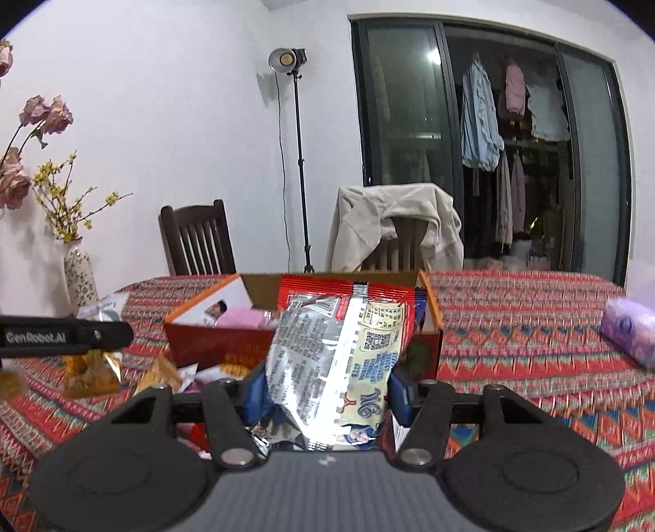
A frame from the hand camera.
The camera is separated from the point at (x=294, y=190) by 1.84 m.
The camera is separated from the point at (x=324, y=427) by 0.11 m.
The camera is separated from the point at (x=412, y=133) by 1.84 m.
